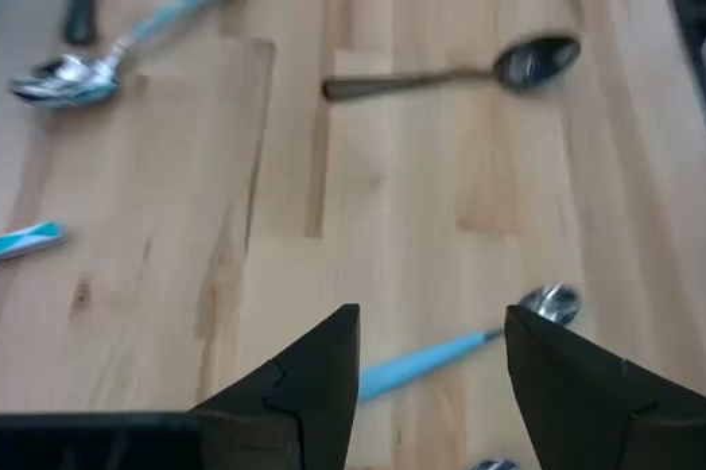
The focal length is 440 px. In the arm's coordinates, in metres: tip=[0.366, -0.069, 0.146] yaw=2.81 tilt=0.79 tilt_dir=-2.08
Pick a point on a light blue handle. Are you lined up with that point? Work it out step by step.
Light blue handle: pixel (395, 372)
Where the gripper would land if lowered straight down: (366, 388)
Error right in the picture ≈ 0.015 m
Error up in the picture ≈ 0.008 m
Picture right, in the arm's axes = (cos(yaw), sin(yaw)) = (cos(2.81), sin(2.81)) = (-0.946, 0.326)
Picture up, in the arm's axes = (-sin(yaw), cos(yaw)) = (-0.326, -0.946)
Move = error right × picture right + error up × picture up = 0.015 × (-0.946, 0.326) + 0.008 × (-0.326, -0.946) = (-0.017, -0.003) m
Goal = tip + move = (0.366, -0.069) + (-0.017, -0.003) = (0.349, -0.072) m
Length of the move = √((-0.017)² + (-0.003)²) = 0.017 m
Lined up (within 0.02 m)? 0.017 < 0.02, so yes
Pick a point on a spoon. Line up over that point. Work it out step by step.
Spoon: pixel (535, 59)
Where the gripper would land if lowered straight down: (366, 388)
Error right in the picture ≈ 0.118 m
Error up in the picture ≈ 0.235 m
Picture right, in the arm's axes = (cos(yaw), sin(yaw)) = (cos(2.81), sin(2.81)) = (-0.946, 0.326)
Picture up, in the arm's axes = (-sin(yaw), cos(yaw)) = (-0.326, -0.946)
Move = error right × picture right + error up × picture up = 0.118 × (-0.946, 0.326) + 0.235 × (-0.326, -0.946) = (-0.188, -0.184) m
Goal = tip + move = (0.366, -0.069) + (-0.188, -0.184) = (0.178, -0.253) m
Length of the move = √((-0.188)² + (-0.184)²) = 0.263 m
Lined up before the move (within 0.02 m)? 0.263 ≥ 0.02, so no
